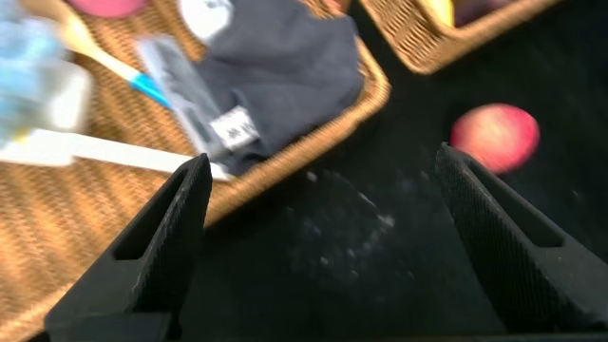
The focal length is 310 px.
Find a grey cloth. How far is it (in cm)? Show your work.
Position in the image: (277, 67)
Edges: (210, 93), (358, 60)
Size in the image = sqrt((358 - 210)^2 + (93 - 60)^2) = 152 px
True size: about 13.2 cm
Distance = focal length * true size / size in the image = 310 * 13.2 / 152 = 26.9 cm
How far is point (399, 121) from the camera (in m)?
0.342
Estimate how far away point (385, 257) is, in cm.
29.6
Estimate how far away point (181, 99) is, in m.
0.261
